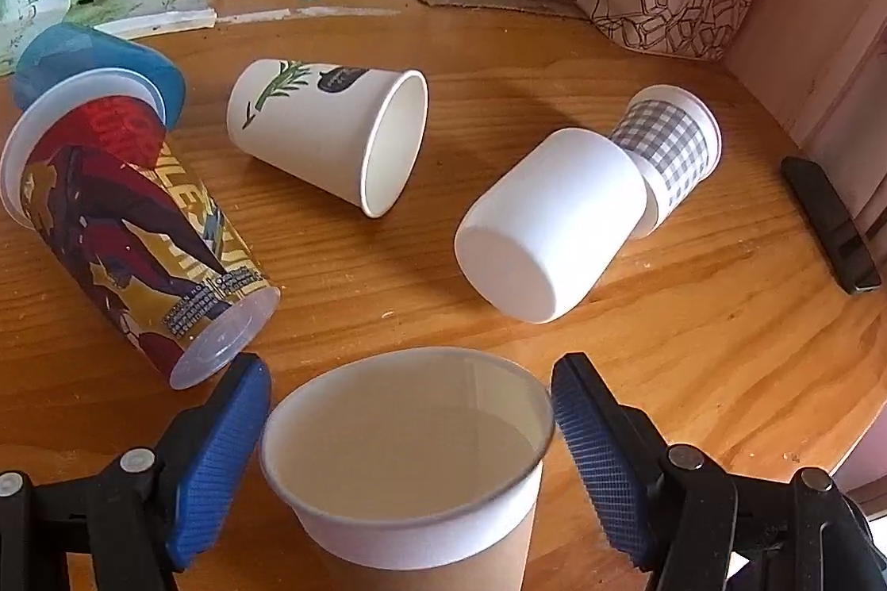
Which way, closer to the camera or farther from it, must the white cup at pixel (x=553, y=232) be carried to arrive at the paper cup at pixel (x=418, y=505)? Format: JSON Answer: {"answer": "closer"}
Vertical direction only, in the image: which way is the leaf-pattern cup at pixel (x=327, y=140) from the white cup at pixel (x=553, y=232), up or down? Format: JSON Answer: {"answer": "up"}
With fingers that open to 4in, is the leaf-pattern cup at pixel (x=327, y=140) too wide for the gripper to close around it? Format: JSON Answer: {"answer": false}
Say right or left: which way should the printed plastic cup at pixel (x=128, y=228) move to be centred horizontally in this photo? Format: JSON Answer: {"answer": "right"}
Is the printed plastic cup at pixel (x=128, y=228) on the right-hand or left-hand side of the paper cup at pixel (x=418, y=505) in this picture? Format: JSON Answer: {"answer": "left"}
Getting the leaf-pattern cup at pixel (x=327, y=140) to the white cup at pixel (x=553, y=232) means moving it which way on screen, right or left? Format: JSON Answer: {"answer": "right"}
Tell me whether the leaf-pattern cup at pixel (x=327, y=140) has to head closer to the camera or farther from the camera to reach the paper cup at pixel (x=418, y=505). Format: JSON Answer: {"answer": "closer"}
in the photo, does the leaf-pattern cup at pixel (x=327, y=140) have to go down or up to get to the paper cup at pixel (x=418, y=505)? Format: JSON Answer: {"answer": "down"}
